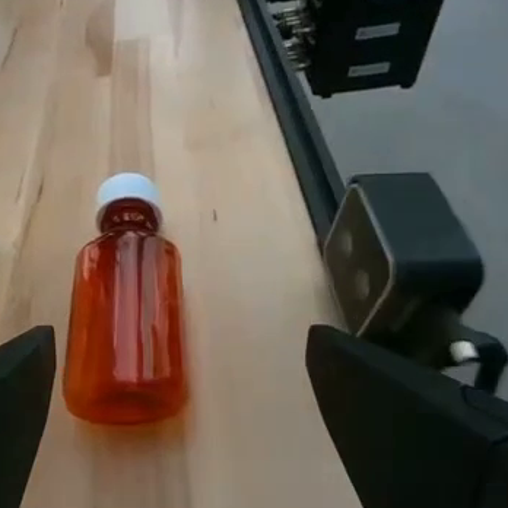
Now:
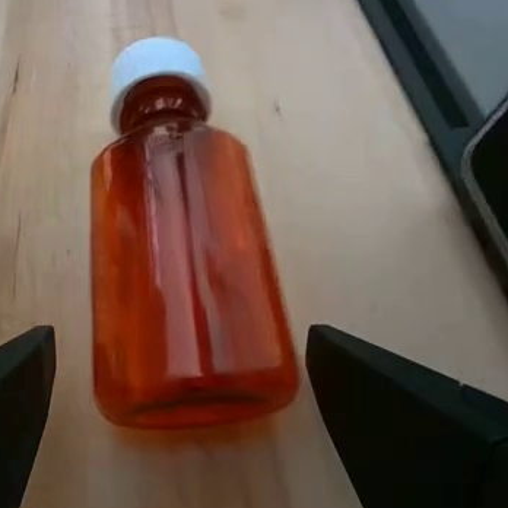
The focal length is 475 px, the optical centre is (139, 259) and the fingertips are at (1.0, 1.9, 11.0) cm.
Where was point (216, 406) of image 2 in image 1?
[141, 406]
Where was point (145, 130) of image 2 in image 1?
[114, 233]
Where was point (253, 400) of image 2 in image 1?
[163, 404]
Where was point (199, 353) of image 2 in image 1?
[135, 370]
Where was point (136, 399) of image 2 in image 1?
[90, 395]
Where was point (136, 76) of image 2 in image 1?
[112, 198]
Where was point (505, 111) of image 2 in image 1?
[334, 226]
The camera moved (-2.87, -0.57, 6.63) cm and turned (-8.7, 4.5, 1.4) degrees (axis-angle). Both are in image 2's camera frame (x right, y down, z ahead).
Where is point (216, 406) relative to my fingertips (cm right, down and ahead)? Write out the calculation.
In image 1: (141, 406)
Lens distortion: small
With the camera's turn undone = (141, 406) rotated by (8.7, -4.5, -1.4) degrees = (107, 331)
Shift in x = 107 − 216 = -109 px
Pixels from centre = 107 − 139 = -32 px
Depth = (focal length × move right − pixels from centre × move ahead) / shift = (475 × (-2.87) − (-32) × 6.63) / (-109) = (-1363.25 − (-212.16)) / (-109) = -1151.09 / (-109) = 10.6 cm
Right of the camera = (x − centre x) × depth / focal length = (216 − 139) × 10.6 / 475 = 1.7 cm
Down from the camera = (y − centre y) × depth / focal length = (406 − 259) × 10.6 / 475 = 3.3 cm
Offset = (right, down, depth) − fingertips = (1.7, 3.3, 10.6) − (1.0, 1.9, 11.0) = (0.7, 1.4, -0.4) cm
Between the fingers? maybe
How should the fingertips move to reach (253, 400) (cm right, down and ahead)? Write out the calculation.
In image 1: (163, 404)
Lens distortion: small
With the camera's turn undone = (163, 404) rotated by (8.7, -4.5, -1.4) degrees = (128, 328)
Shift in x = 128 − 253 = -125 px
Pixels from centre = 128 − 139 = -11 px
Depth = (focal length × move right − pixels from centre × move ahead) / shift = (475 × (-2.87) − (-11) × 6.63) / (-125) = (-1363.25 − (-72.93)) / (-125) = -1290.32 / (-125) = 10.3 cm
Right of the camera = (x − centre x) × depth / focal length = (253 − 139) × 10.3 / 475 = 2.5 cm
Down from the camera = (y − centre y) × depth / focal length = (400 − 259) × 10.3 / 475 = 3.1 cm
Offset = (right, down, depth) − fingertips = (2.5, 3.1, 10.3) − (1.0, 1.9, 11.0) = (1.5, 1.2, -0.7) cm
Between the fingers? yes
